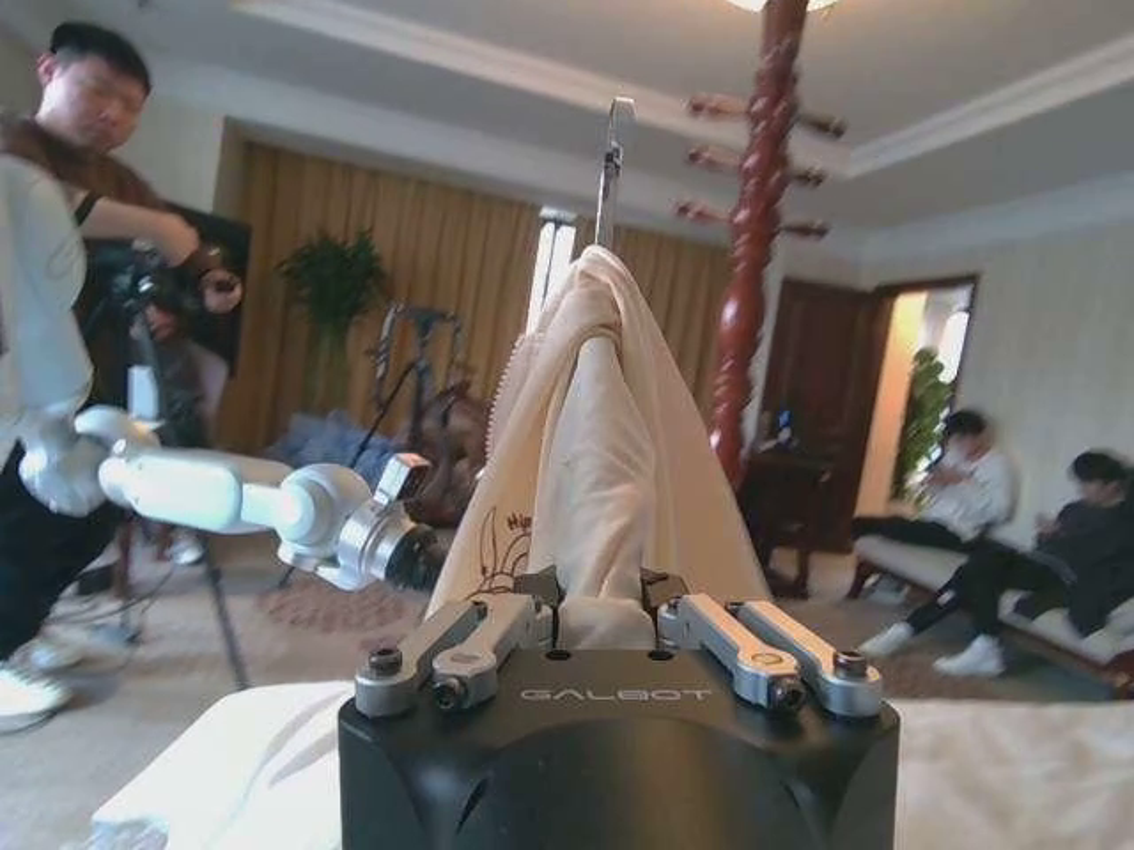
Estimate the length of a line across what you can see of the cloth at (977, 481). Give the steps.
Real size: about 51.5 cm
Edge pixels: (957, 533), (990, 451)
Size in the image = sqrt((990 - 957)^2 + (533 - 451)^2) = 88 px
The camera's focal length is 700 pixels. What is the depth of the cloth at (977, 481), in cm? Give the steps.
Depth = focal length * real size / size in the image = 700 * 51.5 / 88 = 409.7 cm
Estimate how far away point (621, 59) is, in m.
3.40
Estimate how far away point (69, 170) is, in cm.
151.1
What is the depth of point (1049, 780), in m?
0.91
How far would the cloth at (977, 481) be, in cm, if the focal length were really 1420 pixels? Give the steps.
Depth = focal length * real size / size in the image = 1420 * 51.5 / 88 = 831.0 cm
